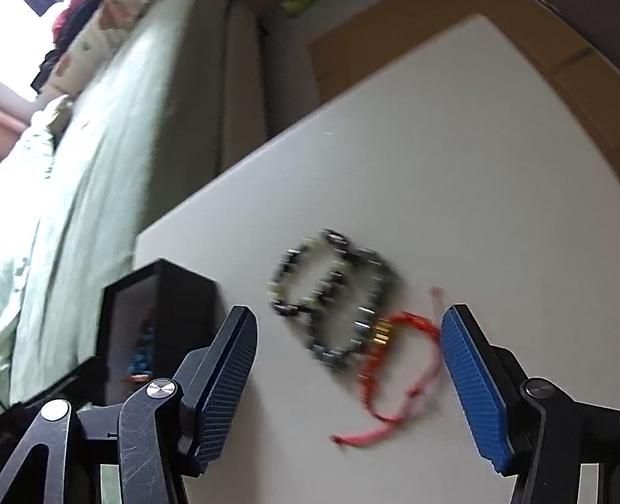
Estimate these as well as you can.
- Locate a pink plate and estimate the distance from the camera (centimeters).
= Pink plate not found.
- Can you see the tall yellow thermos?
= Nope.
- Find any box. Give the pixel, then the depth in centimeters.
= (161, 312), 25.5cm
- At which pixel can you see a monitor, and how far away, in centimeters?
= Can't see any monitor.
